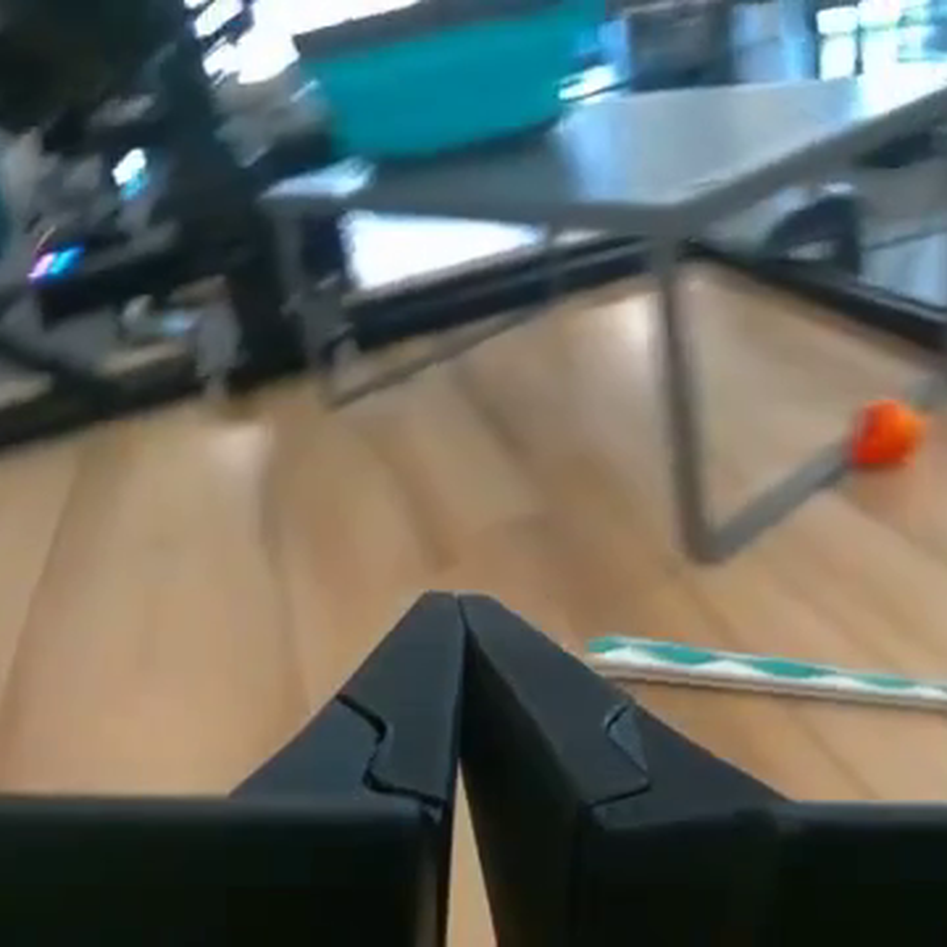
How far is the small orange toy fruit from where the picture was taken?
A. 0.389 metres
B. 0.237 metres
A. 0.389 metres

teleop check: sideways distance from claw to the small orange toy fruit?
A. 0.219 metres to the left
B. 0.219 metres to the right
B. 0.219 metres to the right

